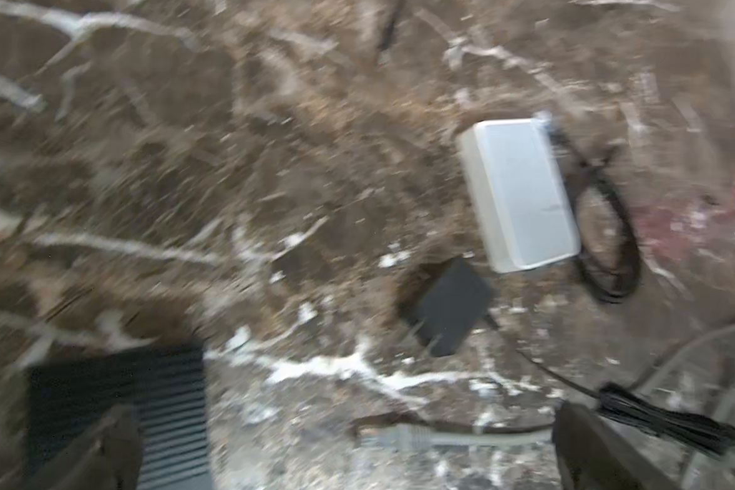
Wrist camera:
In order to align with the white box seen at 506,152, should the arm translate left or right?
right
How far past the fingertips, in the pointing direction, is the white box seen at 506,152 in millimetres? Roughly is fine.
~227 mm
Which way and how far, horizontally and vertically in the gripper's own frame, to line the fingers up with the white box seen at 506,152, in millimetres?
right 123 mm; down 27 mm
